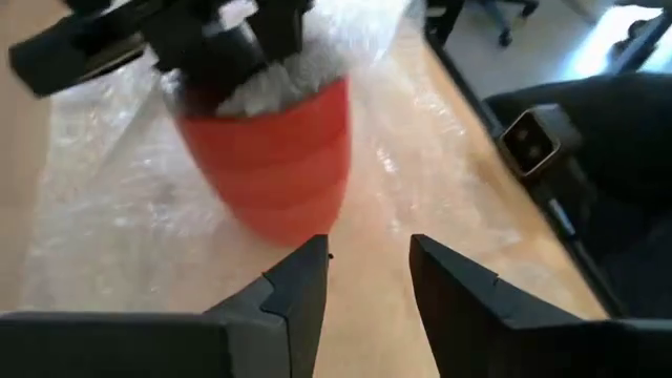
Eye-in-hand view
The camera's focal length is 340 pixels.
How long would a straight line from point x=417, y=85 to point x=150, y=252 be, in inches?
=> 10.9
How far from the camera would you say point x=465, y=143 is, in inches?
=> 12.1
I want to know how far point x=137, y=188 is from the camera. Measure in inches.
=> 9.4
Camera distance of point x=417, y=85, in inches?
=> 13.4
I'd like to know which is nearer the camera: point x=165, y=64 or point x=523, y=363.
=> point x=523, y=363
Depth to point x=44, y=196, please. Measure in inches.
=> 8.9
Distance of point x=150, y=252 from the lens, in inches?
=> 8.5
